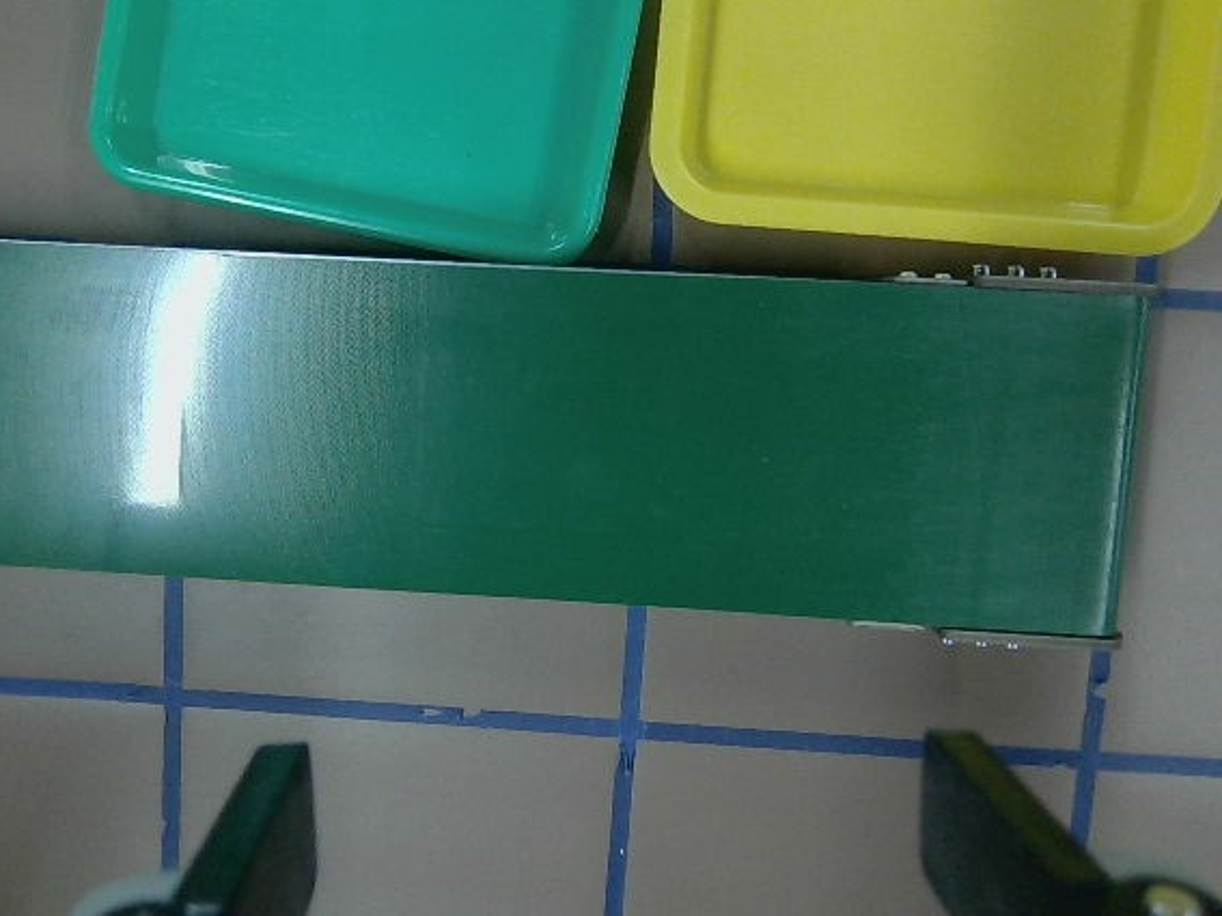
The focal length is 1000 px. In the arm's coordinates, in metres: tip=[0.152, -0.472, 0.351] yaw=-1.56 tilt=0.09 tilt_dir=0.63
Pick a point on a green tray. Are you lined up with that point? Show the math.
Green tray: pixel (382, 59)
Where the gripper would land: (601, 505)
Gap right in the picture: about -0.104 m
Gap up in the picture: about 0.216 m
Picture right, in the arm's axes = (cos(yaw), sin(yaw)) = (cos(-1.56), sin(-1.56)) = (0.011, -1.000)
Picture up, in the arm's axes = (-sin(yaw), cos(yaw)) = (1.000, 0.011)
Move = gap right * picture right + gap up * picture up = -0.104 * (0.011, -1.000) + 0.216 * (1.000, 0.011) = (0.215, 0.106) m
Target = tip + move = (0.152, -0.472) + (0.215, 0.106) = (0.367, -0.366) m
Distance to move = sqrt(0.215^2 + 0.106^2) = 0.240 m
Lined up (within 0.02 m)? 0.240 >= 0.02, so no
